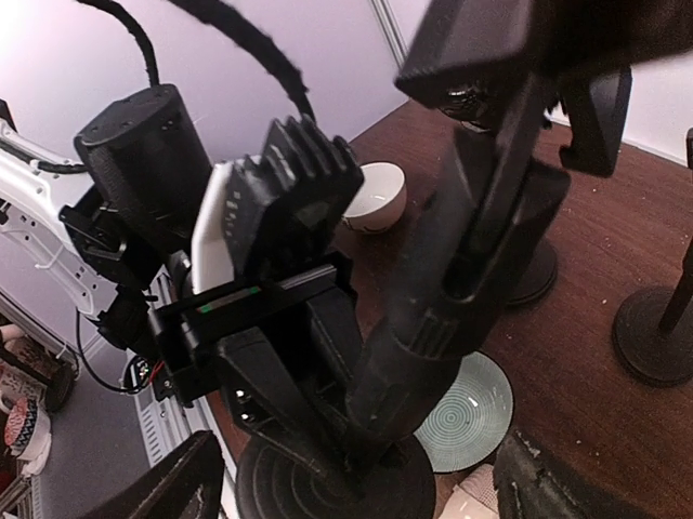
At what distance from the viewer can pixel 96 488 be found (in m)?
0.393

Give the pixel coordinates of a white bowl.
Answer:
[375, 195]

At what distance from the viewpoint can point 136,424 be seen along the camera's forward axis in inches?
17.86

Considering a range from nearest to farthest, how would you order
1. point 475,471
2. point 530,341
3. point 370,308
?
point 475,471
point 530,341
point 370,308

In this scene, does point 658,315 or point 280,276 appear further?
point 658,315

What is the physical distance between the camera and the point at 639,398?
24.6cm

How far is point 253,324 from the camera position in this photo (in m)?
0.142

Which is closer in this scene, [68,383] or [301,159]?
[301,159]

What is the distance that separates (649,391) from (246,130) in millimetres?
752

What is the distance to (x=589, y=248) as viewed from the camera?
0.371 meters

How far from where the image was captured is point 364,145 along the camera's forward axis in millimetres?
723

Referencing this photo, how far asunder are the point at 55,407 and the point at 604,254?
97.3cm

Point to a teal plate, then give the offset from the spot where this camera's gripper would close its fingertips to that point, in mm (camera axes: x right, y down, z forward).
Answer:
(476,411), offset (105, 78, 191)

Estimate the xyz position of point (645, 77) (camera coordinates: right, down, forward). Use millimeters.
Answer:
(429, -263, 370)

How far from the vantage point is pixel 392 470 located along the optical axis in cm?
16.5

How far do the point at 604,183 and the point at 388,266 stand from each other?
33.0 cm

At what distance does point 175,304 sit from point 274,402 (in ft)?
0.194

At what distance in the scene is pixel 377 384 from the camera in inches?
3.17

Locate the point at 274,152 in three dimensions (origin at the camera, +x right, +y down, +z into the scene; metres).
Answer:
(-0.020, -0.027, 0.091)
